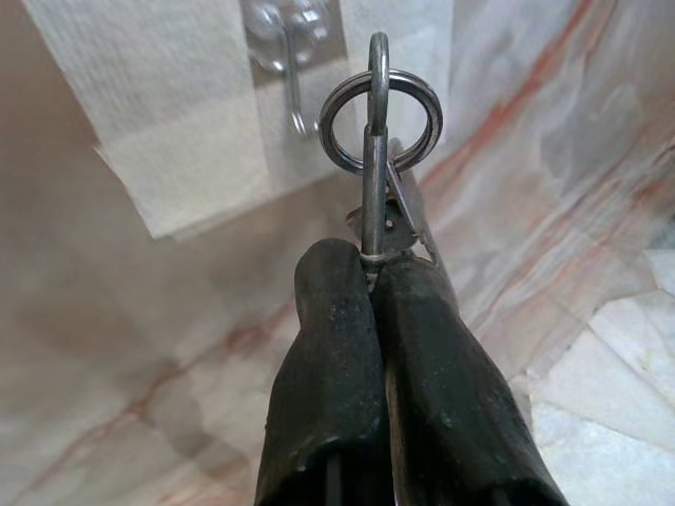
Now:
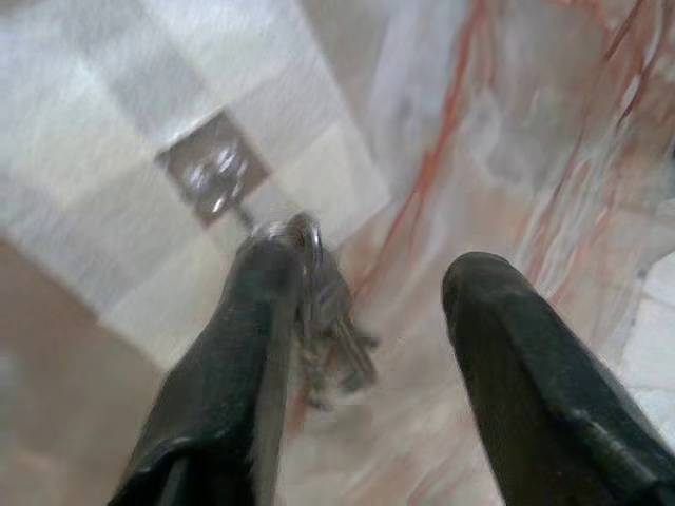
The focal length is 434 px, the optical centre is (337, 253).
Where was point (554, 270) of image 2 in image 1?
[539, 276]
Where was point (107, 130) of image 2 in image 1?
out of view
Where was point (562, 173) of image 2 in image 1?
[594, 184]
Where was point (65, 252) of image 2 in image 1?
[87, 44]
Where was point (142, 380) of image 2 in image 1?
[126, 237]
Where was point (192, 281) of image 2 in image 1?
[218, 145]
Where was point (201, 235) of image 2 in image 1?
[249, 93]
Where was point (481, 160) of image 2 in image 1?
[538, 138]
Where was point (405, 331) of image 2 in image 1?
hidden
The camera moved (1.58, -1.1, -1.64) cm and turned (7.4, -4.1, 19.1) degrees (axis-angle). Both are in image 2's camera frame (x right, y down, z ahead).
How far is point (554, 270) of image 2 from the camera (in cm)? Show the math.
Same point in image 1: (539, 276)
Lens distortion: small
With the camera's turn undone = (539, 276) rotated by (-7.4, 4.1, -19.1) degrees = (584, 258)
Shift in x = 584 - 554 = 30 px
Pixels from centre = 584 - 337 = 247 px
Depth = (focal length × move right - pixels from centre × move ahead) / shift = (434 × 1.58 - 247 × (-1.64)) / 30 = (685.72 - (-405.08)) / 30 = 1090.8 / 30 = 36.4 cm
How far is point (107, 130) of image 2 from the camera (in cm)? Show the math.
Same point in image 1: out of view, so can't triangulate
Estimated depth ≈ 9.4 cm
